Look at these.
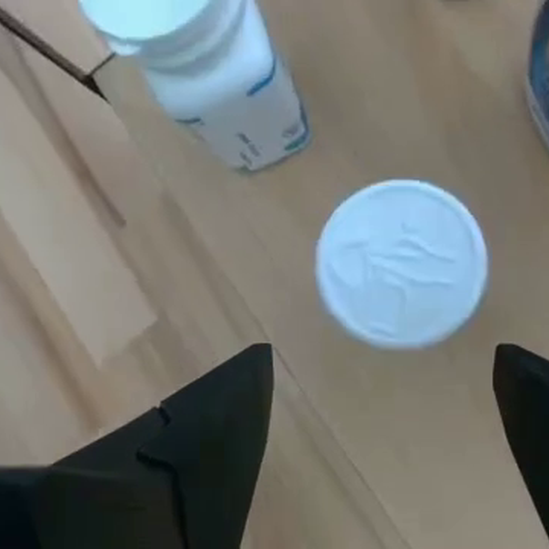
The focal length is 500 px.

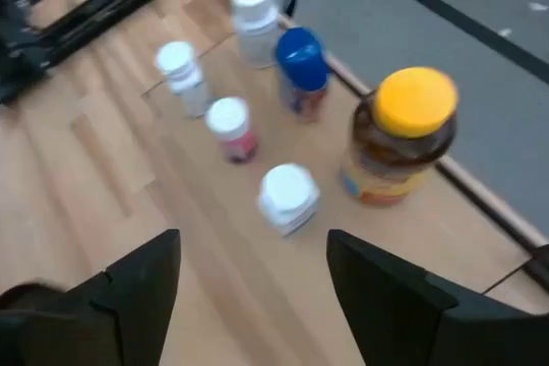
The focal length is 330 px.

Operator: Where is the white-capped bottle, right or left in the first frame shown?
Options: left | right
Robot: right
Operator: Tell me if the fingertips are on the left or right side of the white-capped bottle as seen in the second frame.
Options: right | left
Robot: right
